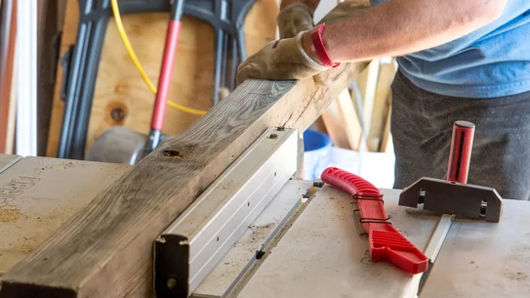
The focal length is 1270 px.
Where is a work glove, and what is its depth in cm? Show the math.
Location: (280, 63)
Edges: (239, 67), (327, 66)
Apparent span = √((327 - 239)² + (67 - 66)²) = 88 px
Physical span ≈ 19.0 cm
Distance = focal length × physical span / apparent span = 1270 × 19.0 / 88 = 274.2 cm
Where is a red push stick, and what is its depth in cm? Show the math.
Location: (378, 223)
Edges: (333, 167), (416, 274)
Apparent span = √((416 - 333)² + (274 - 167)²) = 135 px
Physical span ≈ 23.3 cm
Distance = focal length × physical span / apparent span = 1270 × 23.3 / 135 = 219.2 cm
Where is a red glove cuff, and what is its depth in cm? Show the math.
Location: (321, 46)
Edges: (314, 27), (329, 65)
Apparent span = √((329 - 314)² + (65 - 27)²) = 41 px
Physical span ≈ 8.5 cm
Distance = focal length × physical span / apparent span = 1270 × 8.5 / 41 = 263.3 cm
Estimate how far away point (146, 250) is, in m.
2.00
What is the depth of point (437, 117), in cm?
317.1
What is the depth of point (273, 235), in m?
2.25
